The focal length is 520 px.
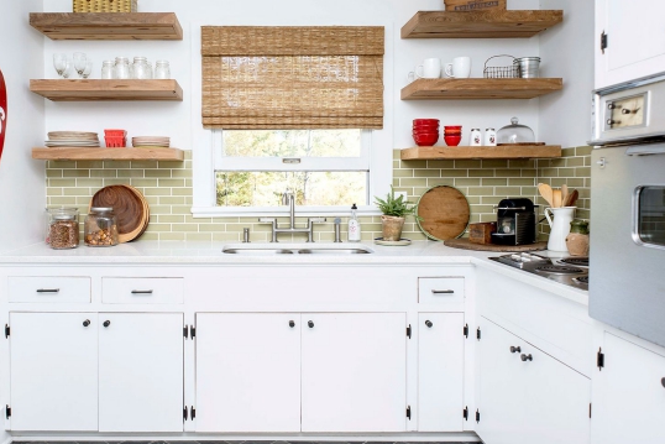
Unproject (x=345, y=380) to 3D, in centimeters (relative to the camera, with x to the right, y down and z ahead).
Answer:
(6, 75, 252)

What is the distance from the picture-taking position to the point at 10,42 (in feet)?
8.37

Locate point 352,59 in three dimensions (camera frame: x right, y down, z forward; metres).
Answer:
(0.12, -0.95, 3.07)

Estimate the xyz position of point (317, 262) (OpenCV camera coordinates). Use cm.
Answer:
(-8, 19, 248)

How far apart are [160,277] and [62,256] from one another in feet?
1.53

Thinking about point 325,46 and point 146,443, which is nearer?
point 146,443

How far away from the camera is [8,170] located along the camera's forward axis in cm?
254

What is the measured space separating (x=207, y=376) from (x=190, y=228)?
96 cm

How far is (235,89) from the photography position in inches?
119

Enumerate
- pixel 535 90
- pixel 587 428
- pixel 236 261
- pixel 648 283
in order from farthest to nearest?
pixel 535 90
pixel 236 261
pixel 587 428
pixel 648 283

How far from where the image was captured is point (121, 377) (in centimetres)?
245

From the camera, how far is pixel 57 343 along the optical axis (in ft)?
7.96

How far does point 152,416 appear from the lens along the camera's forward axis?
2.47 meters

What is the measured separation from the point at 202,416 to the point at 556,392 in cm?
156

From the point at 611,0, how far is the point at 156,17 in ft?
6.90

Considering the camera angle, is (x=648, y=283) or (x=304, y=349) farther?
(x=304, y=349)

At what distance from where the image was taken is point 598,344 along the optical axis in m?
1.65

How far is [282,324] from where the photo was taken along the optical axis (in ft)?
8.15

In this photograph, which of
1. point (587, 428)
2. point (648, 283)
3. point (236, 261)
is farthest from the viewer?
point (236, 261)

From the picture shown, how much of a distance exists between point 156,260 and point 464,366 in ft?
5.08

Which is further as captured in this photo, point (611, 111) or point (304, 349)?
point (304, 349)

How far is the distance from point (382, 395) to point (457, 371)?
38 centimetres

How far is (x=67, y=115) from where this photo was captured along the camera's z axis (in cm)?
298
